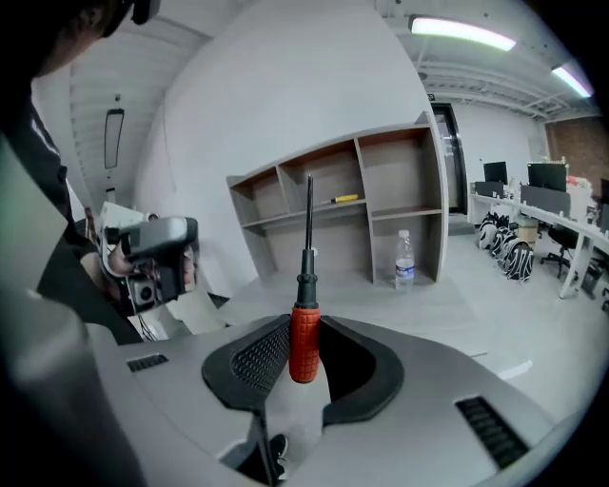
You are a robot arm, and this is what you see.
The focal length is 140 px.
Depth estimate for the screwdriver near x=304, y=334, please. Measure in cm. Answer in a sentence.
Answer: The camera depth at the screwdriver near x=304, y=334 is 9.6 centimeters.
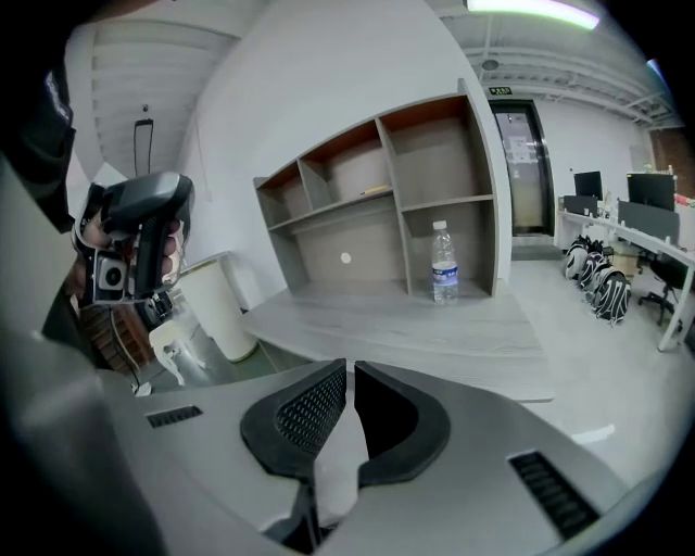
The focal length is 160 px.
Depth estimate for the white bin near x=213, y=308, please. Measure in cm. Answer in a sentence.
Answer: The camera depth at the white bin near x=213, y=308 is 86.8 centimeters.
